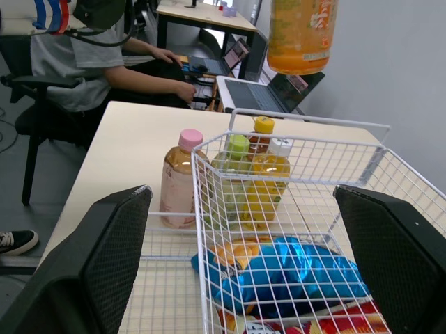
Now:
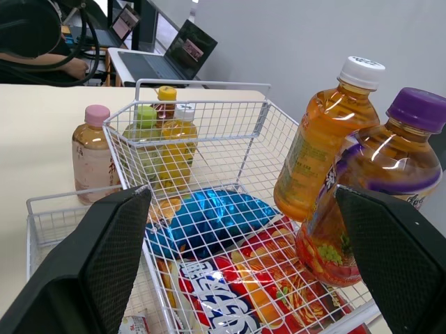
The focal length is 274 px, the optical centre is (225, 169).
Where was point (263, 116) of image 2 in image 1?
[374, 163]
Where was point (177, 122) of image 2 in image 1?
[270, 157]
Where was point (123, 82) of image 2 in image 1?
[225, 108]
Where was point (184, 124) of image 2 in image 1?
[277, 160]
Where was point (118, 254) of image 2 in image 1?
on the gripper
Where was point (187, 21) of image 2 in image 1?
hidden
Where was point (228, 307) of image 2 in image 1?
out of view
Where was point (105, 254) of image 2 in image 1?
on the gripper
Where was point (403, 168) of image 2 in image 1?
out of view
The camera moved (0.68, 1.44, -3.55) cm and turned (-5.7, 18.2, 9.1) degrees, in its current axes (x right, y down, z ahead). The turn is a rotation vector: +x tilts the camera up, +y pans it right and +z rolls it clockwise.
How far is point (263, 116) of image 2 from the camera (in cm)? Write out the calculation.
Same point in image 1: (374, 163)
Lens distortion: small
Without the rotation = (374, 163) rotated by (5.7, -18.2, -9.1) degrees = (272, 123)
Disparity in x = 272 - 263 = 9 px, too small to triangulate
Depth by eye ~ 37.4 cm
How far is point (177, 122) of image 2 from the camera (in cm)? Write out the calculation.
Same point in image 1: (270, 157)
Lens distortion: small
Without the rotation = (270, 157) rotated by (5.7, -18.2, -9.1) degrees = (178, 129)
Disparity in y = 129 - 122 = 7 px, too small to triangulate
Depth by eye ~ 39.8 cm
